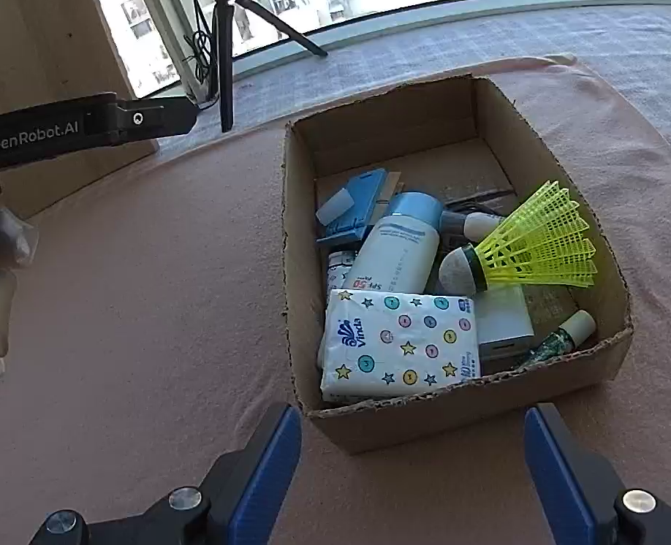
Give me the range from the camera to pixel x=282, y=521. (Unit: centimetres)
22.6 centimetres
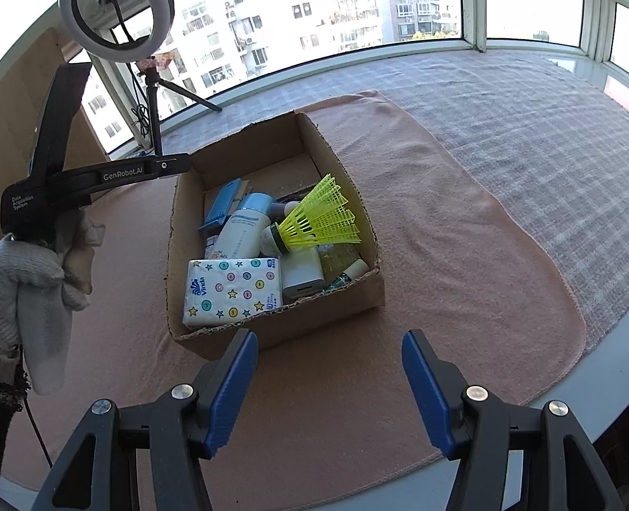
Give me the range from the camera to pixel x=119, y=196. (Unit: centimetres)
47.7 centimetres
